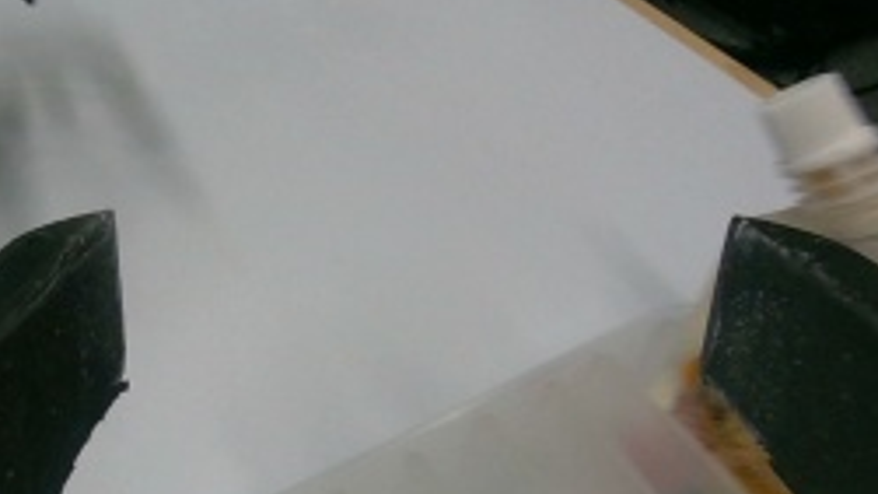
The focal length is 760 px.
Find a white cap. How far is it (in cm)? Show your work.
Pixel: (820, 127)
Edges: (807, 83), (838, 161)
Size in pixels = √((838 - 807)² + (161 - 83)²) = 84 px
Real size ≈ 1.8 cm
Depth = focal length · real size / size in pixels = 760 · 1.8 / 84 = 16.3 cm
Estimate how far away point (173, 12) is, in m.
0.51
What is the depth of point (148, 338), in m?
0.33
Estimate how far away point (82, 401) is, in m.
0.08
